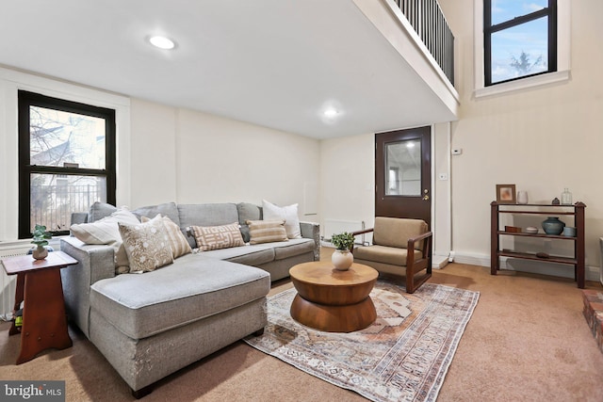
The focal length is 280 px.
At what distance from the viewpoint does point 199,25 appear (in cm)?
186

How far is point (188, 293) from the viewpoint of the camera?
64.7 inches

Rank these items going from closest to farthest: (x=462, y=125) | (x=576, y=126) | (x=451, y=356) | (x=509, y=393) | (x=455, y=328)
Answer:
(x=509, y=393) → (x=451, y=356) → (x=455, y=328) → (x=576, y=126) → (x=462, y=125)

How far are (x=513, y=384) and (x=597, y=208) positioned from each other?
304 cm

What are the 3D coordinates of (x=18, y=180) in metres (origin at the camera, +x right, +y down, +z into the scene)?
(-2.49, -0.18, 2.49)

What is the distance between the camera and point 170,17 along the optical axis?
1.77 m

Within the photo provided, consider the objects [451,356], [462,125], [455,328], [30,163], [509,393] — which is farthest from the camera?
[462,125]

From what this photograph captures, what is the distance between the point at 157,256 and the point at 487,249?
13.7 feet

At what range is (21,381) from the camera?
1577 millimetres

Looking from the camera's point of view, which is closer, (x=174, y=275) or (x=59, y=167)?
(x=174, y=275)

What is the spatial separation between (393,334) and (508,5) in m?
4.62

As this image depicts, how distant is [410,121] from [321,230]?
2.64 metres

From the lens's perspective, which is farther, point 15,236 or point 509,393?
point 15,236

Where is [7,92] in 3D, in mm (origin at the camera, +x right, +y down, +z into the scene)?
(-2522, -928, 2424)

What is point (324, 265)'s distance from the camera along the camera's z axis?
8.36 feet

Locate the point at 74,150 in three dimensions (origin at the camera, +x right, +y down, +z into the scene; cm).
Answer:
(-230, -52, 287)

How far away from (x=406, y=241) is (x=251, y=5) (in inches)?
114

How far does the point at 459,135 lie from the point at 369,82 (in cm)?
221

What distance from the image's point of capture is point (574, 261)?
3.14 meters

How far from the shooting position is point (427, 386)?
151 centimetres

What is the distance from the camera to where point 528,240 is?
372cm

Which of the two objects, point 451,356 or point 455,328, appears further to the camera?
point 455,328

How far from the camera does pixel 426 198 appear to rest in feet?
14.7
